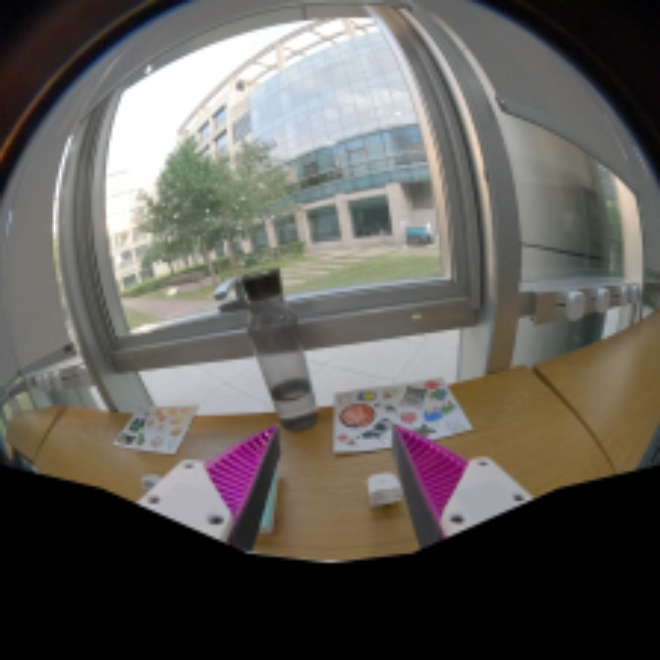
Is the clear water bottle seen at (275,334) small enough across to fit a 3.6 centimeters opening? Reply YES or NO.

NO

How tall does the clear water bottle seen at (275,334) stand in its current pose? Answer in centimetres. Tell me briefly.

I'd say 25.1 centimeters.

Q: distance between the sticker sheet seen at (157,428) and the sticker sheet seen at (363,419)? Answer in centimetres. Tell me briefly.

~43.2 centimeters

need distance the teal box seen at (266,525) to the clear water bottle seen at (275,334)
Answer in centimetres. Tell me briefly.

Approximately 25.1 centimeters.

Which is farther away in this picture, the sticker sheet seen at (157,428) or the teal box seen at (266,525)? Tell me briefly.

The sticker sheet, I'd say.

